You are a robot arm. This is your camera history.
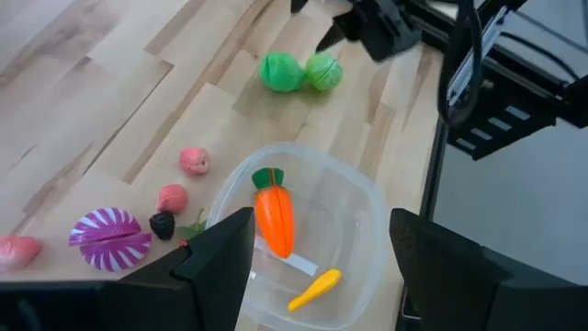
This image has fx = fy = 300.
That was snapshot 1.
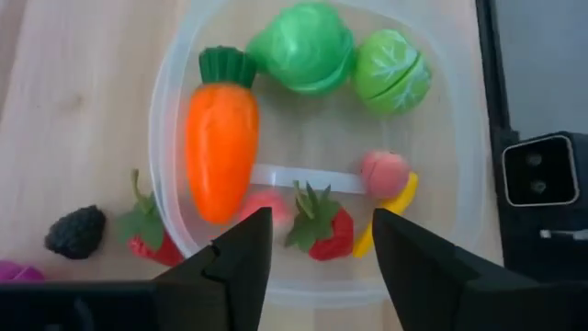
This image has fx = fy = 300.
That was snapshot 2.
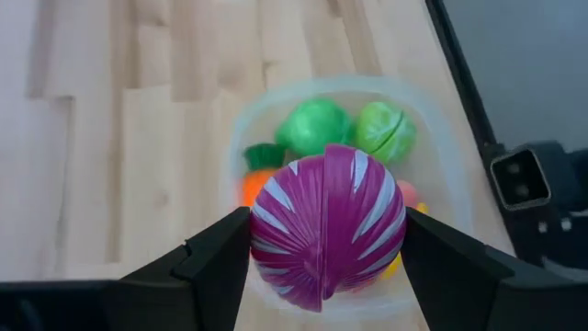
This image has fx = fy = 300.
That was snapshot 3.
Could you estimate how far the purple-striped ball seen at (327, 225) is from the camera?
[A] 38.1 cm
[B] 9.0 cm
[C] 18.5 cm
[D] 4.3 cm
B
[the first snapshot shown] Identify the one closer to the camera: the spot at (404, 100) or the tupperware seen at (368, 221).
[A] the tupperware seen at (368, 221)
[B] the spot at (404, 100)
A
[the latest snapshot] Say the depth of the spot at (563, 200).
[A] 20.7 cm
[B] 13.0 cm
A
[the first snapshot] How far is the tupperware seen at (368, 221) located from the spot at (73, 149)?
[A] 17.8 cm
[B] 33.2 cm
B
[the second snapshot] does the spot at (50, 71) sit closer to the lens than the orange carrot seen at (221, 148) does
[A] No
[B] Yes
A
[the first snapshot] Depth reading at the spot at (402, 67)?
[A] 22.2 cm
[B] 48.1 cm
B
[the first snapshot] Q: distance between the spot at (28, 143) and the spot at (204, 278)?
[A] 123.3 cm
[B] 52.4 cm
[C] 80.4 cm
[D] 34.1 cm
D
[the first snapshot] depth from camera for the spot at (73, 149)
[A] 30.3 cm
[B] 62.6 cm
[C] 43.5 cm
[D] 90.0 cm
A
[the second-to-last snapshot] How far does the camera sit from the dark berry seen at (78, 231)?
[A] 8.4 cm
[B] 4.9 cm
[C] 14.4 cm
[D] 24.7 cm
C
